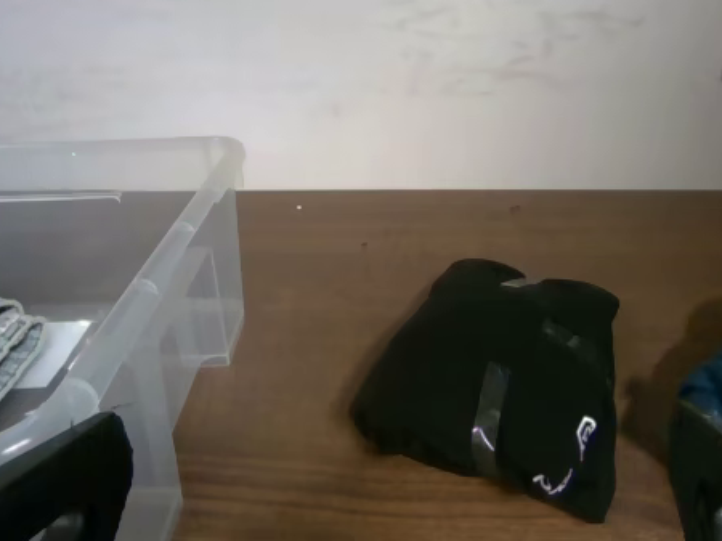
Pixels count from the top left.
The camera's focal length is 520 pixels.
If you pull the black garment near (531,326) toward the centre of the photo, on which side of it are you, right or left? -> Left.
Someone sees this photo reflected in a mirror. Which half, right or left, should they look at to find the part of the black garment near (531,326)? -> Left.
